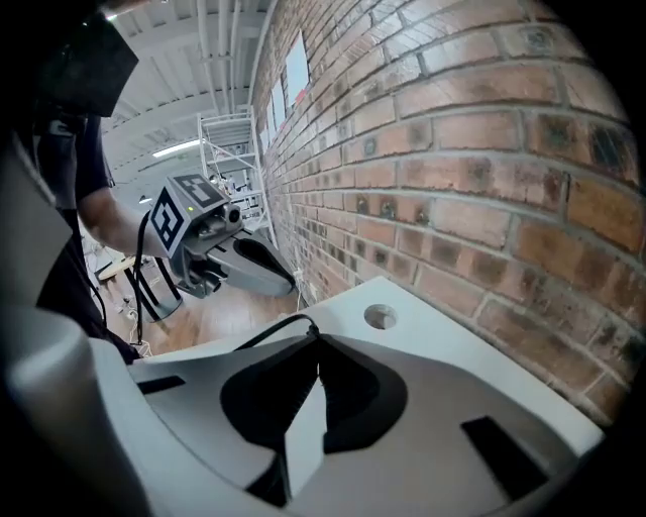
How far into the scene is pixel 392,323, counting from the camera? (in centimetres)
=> 24.6
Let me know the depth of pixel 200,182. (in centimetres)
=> 14.3
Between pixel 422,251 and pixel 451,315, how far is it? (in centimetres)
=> 12.2
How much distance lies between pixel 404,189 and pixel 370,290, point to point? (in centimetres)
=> 20.5
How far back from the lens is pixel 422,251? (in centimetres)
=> 23.7
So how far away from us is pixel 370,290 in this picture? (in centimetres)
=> 30.5
